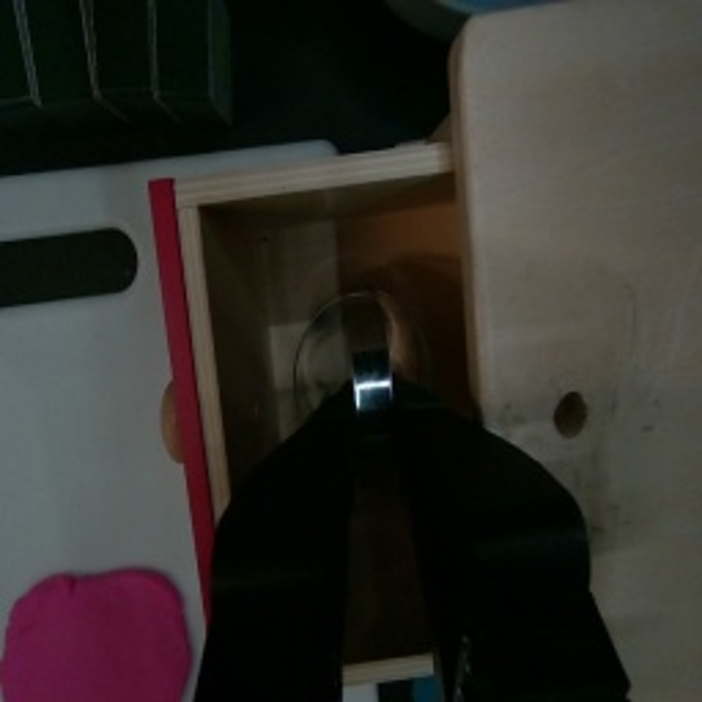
Estimate how far from the lens the surface at (x=89, y=429) is. Give it in centimetres. Answer in a sentence.
Answer:
The camera is separated from the surface at (x=89, y=429) by 23.2 cm.
Checking: how far is the surface at (x=28, y=607) from my camera right now? Give it in centimetres. Answer in a sentence.
Answer:
From the lens, the surface at (x=28, y=607) is about 23.7 cm away.
Checking: how far is the surface at (x=604, y=601) from my camera right now? Give it in centimetres. Answer in a sentence.
Answer:
The distance from the camera to the surface at (x=604, y=601) is 11.7 cm.
Report the depth value at the surface at (x=132, y=549). Give it in centimetres. Answer in a sentence.
Answer:
Relative to the camera, the surface at (x=132, y=549) sits at a depth of 23.9 cm.
distance camera the surface at (x=61, y=152)
Give it in centimetres. Answer in a sentence.
Answer:
The camera's distance to the surface at (x=61, y=152) comes out to 21.9 cm.
Which object has the greater depth, the surface at (x=152, y=643) or the surface at (x=637, y=338)? Answer in a sentence.
Answer:
Given the surface at (x=152, y=643) and the surface at (x=637, y=338), the farther one from the lens is the surface at (x=152, y=643).
